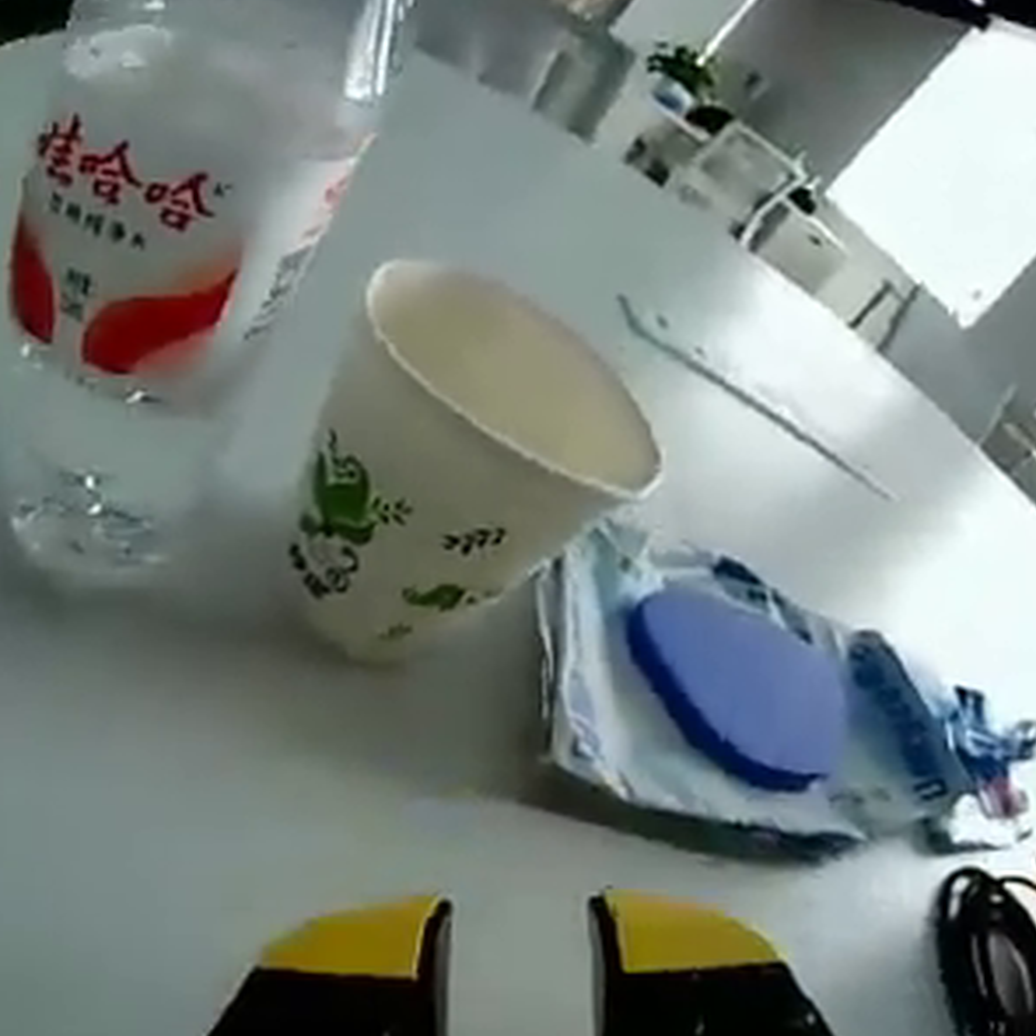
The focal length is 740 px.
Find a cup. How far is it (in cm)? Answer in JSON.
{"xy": [481, 432], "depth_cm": 12.6}
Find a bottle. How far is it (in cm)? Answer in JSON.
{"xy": [232, 47], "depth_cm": 7.6}
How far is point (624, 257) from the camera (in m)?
0.56
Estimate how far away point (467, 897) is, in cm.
15.8
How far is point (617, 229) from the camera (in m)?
0.61
